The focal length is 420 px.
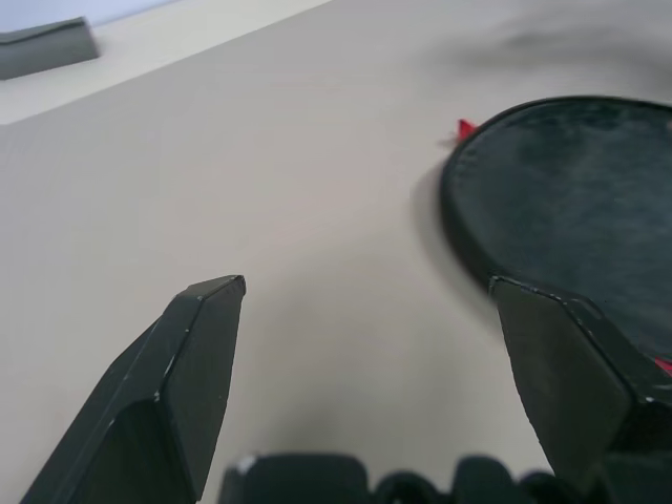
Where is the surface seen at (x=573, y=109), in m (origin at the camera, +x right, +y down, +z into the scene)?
(0.149, -0.086, 0.255)

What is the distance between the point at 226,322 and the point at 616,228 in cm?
19.1

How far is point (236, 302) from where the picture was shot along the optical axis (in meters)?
0.098

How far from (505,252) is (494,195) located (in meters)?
0.038

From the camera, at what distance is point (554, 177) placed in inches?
8.65

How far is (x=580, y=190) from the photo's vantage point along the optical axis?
21.3cm

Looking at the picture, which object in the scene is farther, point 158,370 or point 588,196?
point 588,196

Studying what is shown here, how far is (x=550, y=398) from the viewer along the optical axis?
0.076 m

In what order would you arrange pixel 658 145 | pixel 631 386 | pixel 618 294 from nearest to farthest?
pixel 631 386
pixel 618 294
pixel 658 145

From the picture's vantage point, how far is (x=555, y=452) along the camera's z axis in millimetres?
74

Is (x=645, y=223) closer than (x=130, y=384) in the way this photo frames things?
No

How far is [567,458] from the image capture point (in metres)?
0.071

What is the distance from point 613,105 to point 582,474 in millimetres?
262

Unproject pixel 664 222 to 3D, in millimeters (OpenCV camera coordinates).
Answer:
(157, -13, 194)

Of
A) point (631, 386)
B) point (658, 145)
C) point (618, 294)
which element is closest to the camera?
point (631, 386)

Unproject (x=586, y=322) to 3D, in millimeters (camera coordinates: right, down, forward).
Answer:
(43, 13, 70)

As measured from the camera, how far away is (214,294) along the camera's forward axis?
83 millimetres

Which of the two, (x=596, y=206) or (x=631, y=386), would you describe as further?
(x=596, y=206)

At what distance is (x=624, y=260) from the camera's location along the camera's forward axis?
0.594 ft

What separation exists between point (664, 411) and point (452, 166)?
0.188 metres

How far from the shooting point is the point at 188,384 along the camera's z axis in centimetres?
6.6

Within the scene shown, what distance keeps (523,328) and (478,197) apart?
0.134m

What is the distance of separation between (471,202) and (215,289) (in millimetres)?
158
